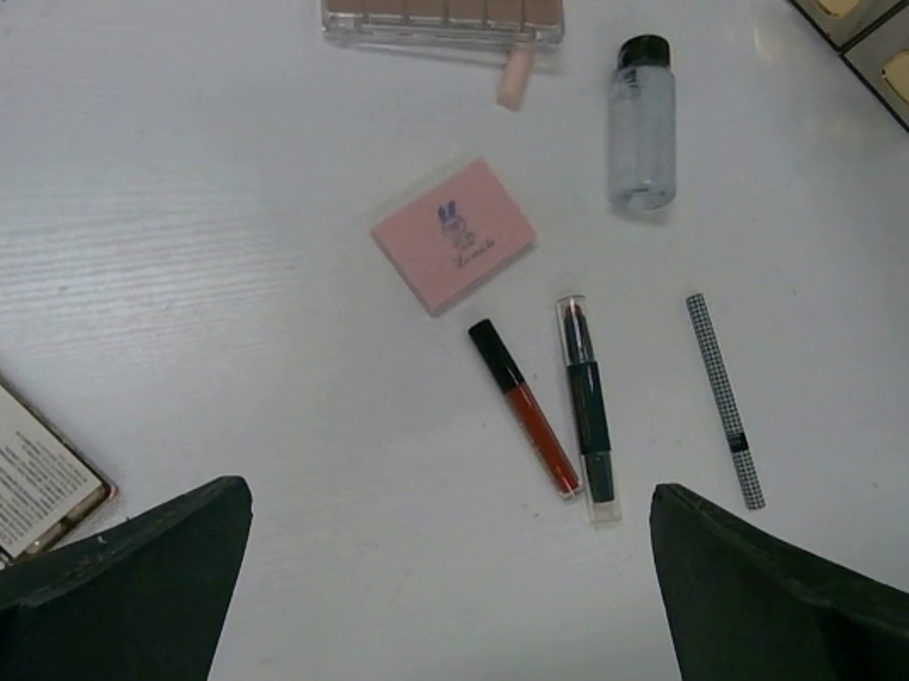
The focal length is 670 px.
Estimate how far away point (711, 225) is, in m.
0.397
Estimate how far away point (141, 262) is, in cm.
30.9
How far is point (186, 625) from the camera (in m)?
0.119
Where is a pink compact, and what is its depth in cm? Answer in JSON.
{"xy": [464, 228], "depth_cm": 34.5}
